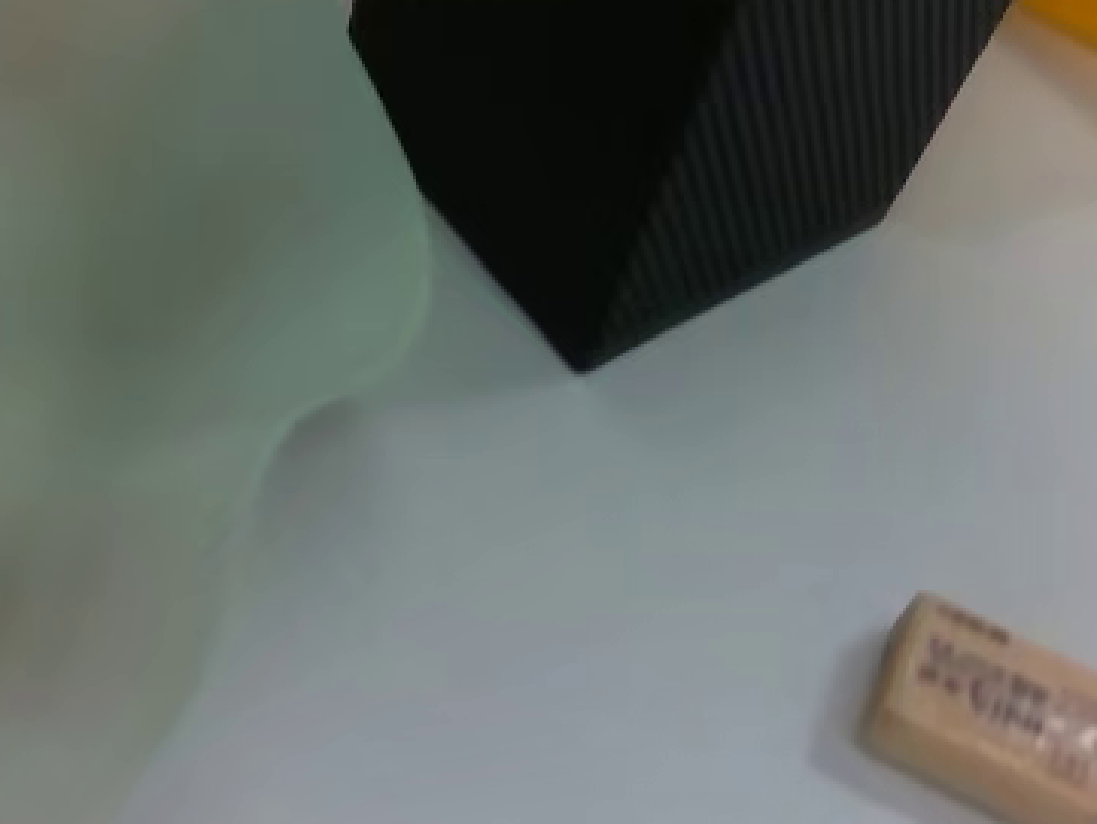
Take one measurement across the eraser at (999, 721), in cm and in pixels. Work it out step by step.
True size: about 2.4 cm
Edges: (962, 801), (1036, 644)
Size in the image = sqrt((1036 - 962)^2 + (801 - 644)^2) = 174 px
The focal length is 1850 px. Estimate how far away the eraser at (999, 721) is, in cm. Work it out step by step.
Depth = focal length * true size / size in the image = 1850 * 2.4 / 174 = 25.5 cm
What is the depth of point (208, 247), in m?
0.263
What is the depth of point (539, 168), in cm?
28.0
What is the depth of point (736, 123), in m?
0.258
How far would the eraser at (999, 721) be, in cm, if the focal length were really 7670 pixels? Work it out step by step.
Depth = focal length * true size / size in the image = 7670 * 2.4 / 174 = 105.8 cm
